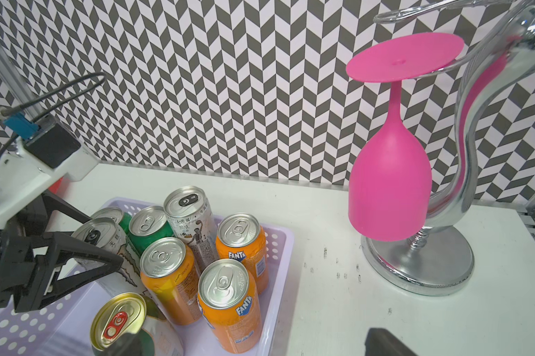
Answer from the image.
hand lateral shift for the green can at pixel column 150, row 228 ... Left 12 cm
the chrome stand at pixel column 426, row 263 separation from fingertips ... 36 cm
remaining stroke from fingertips to the orange can at pixel column 227, row 286 ... 12 cm
remaining fingertip advance to the green-and-gold can at pixel column 132, row 313 ... 10 cm
fingertip plane to the green can at pixel column 150, row 228 ... 20 cm
